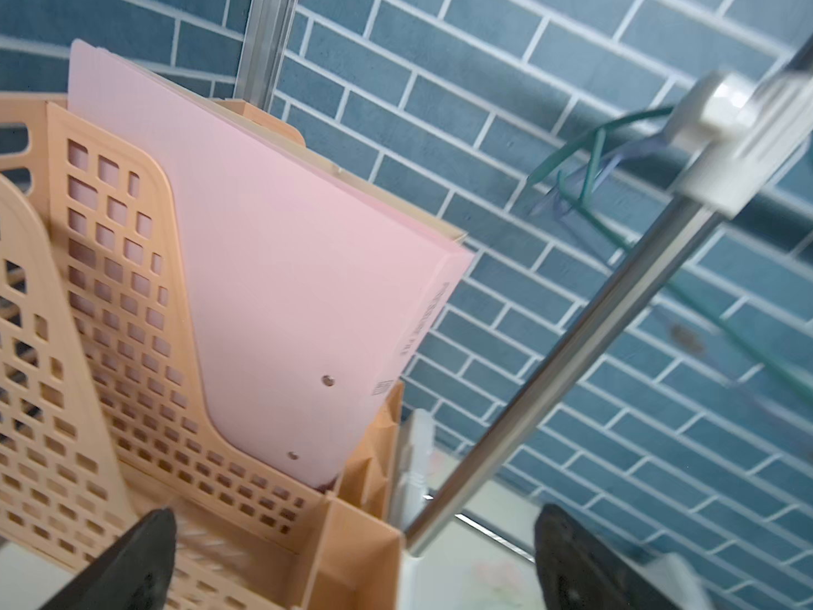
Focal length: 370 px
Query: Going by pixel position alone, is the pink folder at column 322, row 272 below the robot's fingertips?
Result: no
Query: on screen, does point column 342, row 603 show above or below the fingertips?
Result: below
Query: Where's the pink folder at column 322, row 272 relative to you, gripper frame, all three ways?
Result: 1.7 cm to the left, 0.7 cm up and 13.2 cm forward
